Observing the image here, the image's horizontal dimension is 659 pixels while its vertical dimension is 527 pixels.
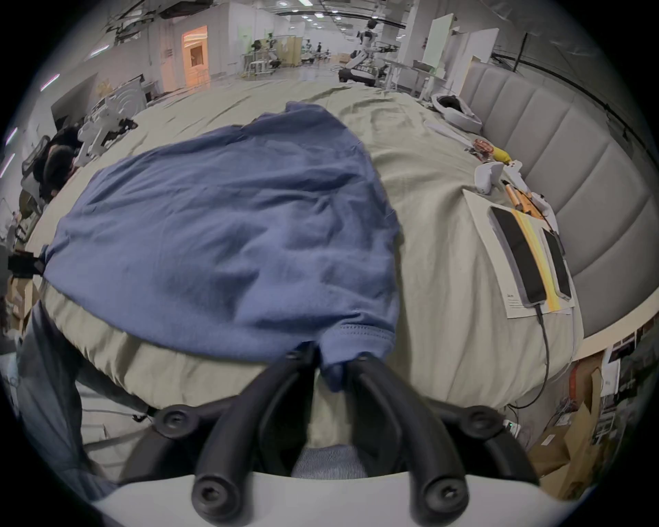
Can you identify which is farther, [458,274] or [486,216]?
[486,216]

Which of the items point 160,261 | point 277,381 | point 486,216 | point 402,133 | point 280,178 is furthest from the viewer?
point 402,133

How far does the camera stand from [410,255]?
178mm

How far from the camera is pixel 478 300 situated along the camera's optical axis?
164mm

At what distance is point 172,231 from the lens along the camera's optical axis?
165mm

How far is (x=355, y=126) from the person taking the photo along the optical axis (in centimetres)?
32.0

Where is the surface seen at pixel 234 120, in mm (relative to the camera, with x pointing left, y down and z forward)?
(198, -300, 304)

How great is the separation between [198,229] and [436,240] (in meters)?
0.251

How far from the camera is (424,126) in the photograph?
396 mm

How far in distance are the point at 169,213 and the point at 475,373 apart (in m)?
0.365

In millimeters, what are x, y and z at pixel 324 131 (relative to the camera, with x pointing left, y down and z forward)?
(9, -217, 273)

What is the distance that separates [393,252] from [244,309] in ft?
0.451

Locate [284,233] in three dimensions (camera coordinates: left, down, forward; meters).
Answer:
(0.040, -0.027, 0.169)

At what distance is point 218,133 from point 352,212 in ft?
0.887

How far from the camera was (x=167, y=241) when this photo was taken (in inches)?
6.27

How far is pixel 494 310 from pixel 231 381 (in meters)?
0.258

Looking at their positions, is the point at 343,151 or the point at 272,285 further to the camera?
the point at 343,151

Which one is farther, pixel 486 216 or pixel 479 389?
pixel 486 216

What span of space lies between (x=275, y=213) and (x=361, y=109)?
42.0cm

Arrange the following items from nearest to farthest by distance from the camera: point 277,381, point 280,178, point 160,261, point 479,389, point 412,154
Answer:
point 277,381 → point 479,389 → point 160,261 → point 280,178 → point 412,154

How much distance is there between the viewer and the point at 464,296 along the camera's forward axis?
16.3 centimetres

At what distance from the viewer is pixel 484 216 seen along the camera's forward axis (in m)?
0.233

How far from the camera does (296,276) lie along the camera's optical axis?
5.84 inches
